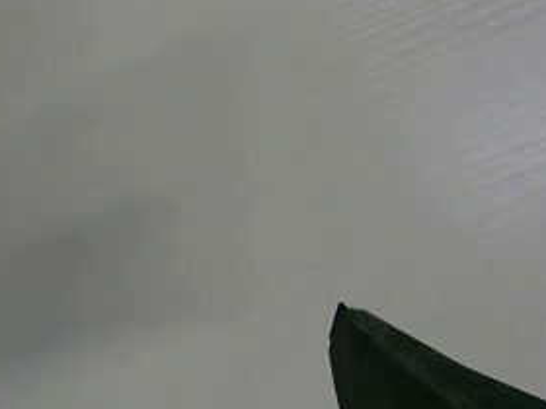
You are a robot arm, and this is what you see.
(1) How far off is the spot at pixel [234, 182] from whoever took this picture? No need to be exact. Tell me briefly.
Solution: Approximately 254 millimetres.
(2) closer to camera: the spot at pixel [404, 390] or the spot at pixel [147, 369]? Answer in a sentence.
Solution: That's the spot at pixel [404, 390].
(3) Roughly how far is the spot at pixel [404, 390] from the spot at pixel [234, 182] in the actual scene? No need to be exact. Tell me briefly.
Solution: Close to 149 millimetres.
(4) How far does the spot at pixel [213, 20] lie from the point of view of this shot? No need to be exact. Tell me briefly.
Solution: Roughly 234 millimetres from the viewpoint.
(5) Find the depth of the spot at pixel [465, 100]. No need to be exact. Answer in a sentence.
Solution: Its depth is about 254 millimetres.
(6) is the spot at pixel [484, 285] closer than 600 millimetres to the camera
Answer yes or no.
Solution: Yes
(7) Camera distance of the spot at pixel [472, 269]? No need to be exact. Answer in a sentence.
Solution: That's 277 millimetres.
(8) Estimate the real-world distance between the spot at pixel [484, 285] and the spot at pixel [472, 269]. No need to be exact. Answer in a sentence.
Solution: That's roughly 8 millimetres.
